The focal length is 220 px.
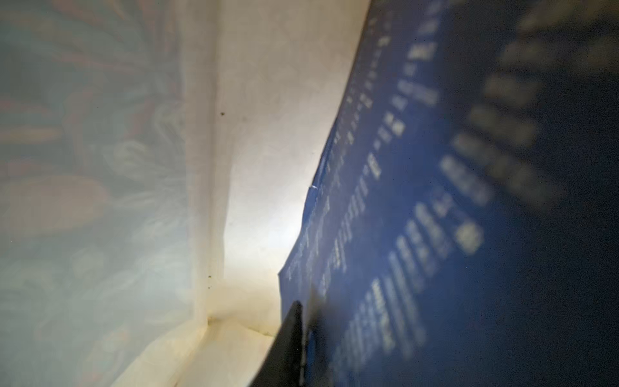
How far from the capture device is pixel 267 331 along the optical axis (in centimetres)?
23.7

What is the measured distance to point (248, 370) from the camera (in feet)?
0.670

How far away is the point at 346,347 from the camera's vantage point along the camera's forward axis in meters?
0.069

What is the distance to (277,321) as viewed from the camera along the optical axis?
23.3cm

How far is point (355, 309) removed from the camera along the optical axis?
0.225 feet

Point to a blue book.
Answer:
(435, 201)
